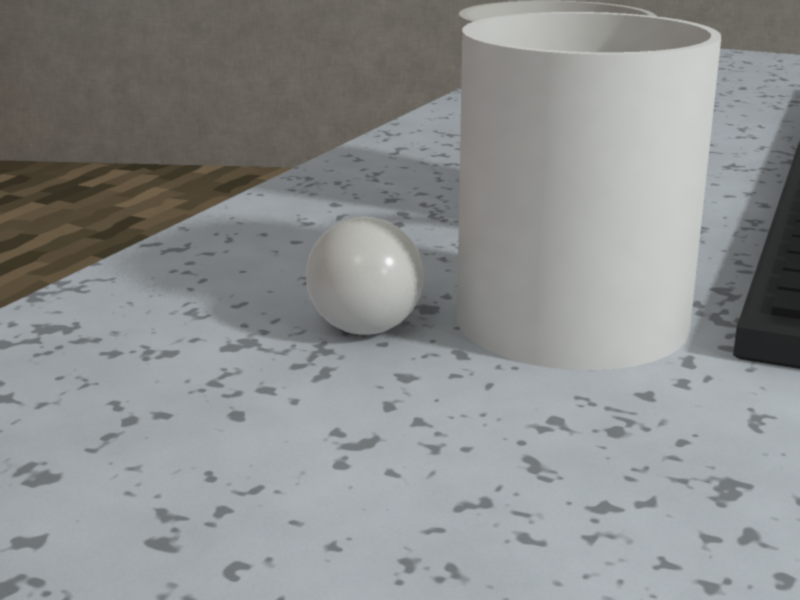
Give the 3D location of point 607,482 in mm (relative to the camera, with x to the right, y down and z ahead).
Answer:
(55, 48, 298)

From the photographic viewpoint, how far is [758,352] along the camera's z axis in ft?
1.19

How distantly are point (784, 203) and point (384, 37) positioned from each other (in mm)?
2916

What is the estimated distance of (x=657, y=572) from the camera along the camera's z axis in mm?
262

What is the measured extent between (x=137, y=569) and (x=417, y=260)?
0.493 feet

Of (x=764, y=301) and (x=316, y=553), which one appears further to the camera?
(x=764, y=301)

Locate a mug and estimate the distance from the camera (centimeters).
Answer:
(582, 184), 33.7 centimeters

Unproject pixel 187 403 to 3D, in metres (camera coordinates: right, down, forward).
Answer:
(-0.064, 0.031, 0.340)

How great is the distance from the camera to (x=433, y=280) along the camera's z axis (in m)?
0.43

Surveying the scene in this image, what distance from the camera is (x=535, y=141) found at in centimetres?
33.7

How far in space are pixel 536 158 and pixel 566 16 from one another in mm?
81

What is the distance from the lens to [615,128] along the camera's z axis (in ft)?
1.08

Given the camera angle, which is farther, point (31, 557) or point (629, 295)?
point (629, 295)

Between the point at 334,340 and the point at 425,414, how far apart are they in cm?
6.0

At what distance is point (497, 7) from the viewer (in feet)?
1.67

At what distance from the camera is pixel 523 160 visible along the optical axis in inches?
13.43

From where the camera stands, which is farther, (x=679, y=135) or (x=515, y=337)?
(x=515, y=337)

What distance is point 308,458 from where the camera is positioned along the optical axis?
310 mm
